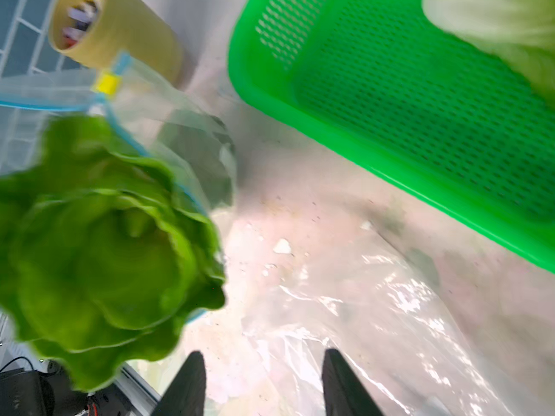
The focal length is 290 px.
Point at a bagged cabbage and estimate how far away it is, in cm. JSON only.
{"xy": [100, 269], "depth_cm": 15.6}
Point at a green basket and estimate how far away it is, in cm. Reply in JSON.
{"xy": [341, 62], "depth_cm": 34.4}
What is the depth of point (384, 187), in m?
0.31
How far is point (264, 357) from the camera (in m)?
0.34
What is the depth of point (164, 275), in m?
0.16
